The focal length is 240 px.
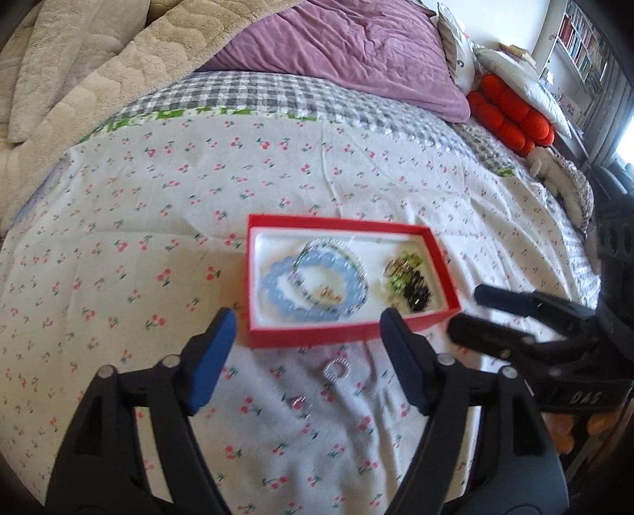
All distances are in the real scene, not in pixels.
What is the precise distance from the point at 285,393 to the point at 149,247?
0.18 meters

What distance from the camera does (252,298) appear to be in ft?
0.53

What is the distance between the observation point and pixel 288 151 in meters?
0.31

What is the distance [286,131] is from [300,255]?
0.673ft

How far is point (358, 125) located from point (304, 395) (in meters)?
0.38

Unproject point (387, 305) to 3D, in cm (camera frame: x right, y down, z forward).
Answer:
(6.8, 4.6, 19.2)

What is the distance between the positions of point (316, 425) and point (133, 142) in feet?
1.29

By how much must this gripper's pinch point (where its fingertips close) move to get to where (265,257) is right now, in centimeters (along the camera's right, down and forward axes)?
(-3.1, -2.9, 5.5)

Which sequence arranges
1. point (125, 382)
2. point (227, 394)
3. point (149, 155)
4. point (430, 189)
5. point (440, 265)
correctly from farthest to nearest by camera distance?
point (430, 189), point (149, 155), point (440, 265), point (227, 394), point (125, 382)

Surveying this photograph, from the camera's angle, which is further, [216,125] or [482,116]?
[482,116]

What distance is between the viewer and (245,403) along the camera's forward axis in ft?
0.50

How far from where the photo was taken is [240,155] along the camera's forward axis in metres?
0.29

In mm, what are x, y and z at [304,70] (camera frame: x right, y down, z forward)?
(-4, -399, 437)

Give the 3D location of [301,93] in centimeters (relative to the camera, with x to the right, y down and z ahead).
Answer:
(-0.8, -26.8, 35.6)

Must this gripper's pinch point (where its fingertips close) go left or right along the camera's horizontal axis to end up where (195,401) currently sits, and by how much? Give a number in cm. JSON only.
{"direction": "left", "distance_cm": 3.5}

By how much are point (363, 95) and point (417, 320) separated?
0.50 meters

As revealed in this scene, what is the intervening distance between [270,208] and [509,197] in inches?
20.21

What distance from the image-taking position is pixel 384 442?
152mm

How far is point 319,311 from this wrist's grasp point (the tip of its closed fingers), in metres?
0.04

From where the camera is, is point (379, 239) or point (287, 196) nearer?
point (379, 239)

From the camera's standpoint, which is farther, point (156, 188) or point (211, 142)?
point (211, 142)

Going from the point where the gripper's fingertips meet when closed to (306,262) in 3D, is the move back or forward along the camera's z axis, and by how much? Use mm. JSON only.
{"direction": "forward", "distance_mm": 60}

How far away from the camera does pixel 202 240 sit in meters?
0.22

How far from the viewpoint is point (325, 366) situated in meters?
0.18

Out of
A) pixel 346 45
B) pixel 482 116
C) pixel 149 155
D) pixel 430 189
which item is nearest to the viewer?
pixel 149 155

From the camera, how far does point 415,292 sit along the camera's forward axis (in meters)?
0.19

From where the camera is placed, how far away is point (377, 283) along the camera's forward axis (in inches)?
7.93
